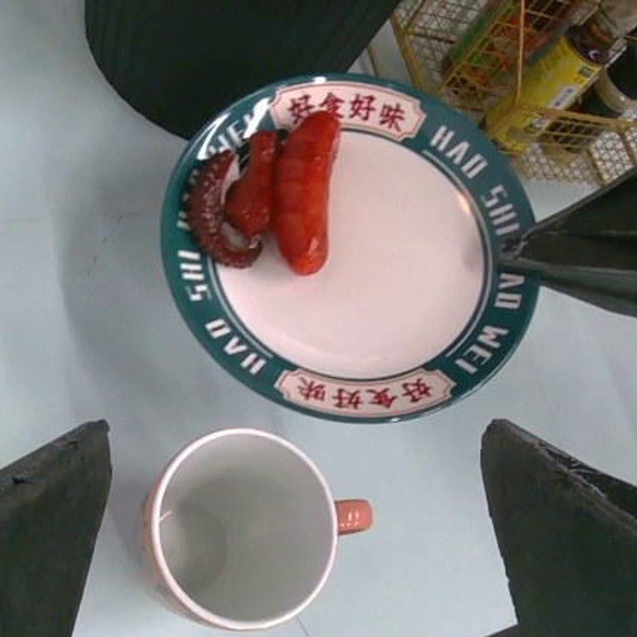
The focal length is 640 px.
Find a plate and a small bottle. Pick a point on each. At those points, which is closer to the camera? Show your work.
Plate: pixel (368, 340), depth ~ 32.3 cm
Small bottle: pixel (572, 59), depth ~ 44.1 cm
Compare the depths: 32.3 < 44.1
Answer: plate
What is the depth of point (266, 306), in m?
0.320
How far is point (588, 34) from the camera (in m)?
0.434
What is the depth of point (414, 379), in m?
0.314
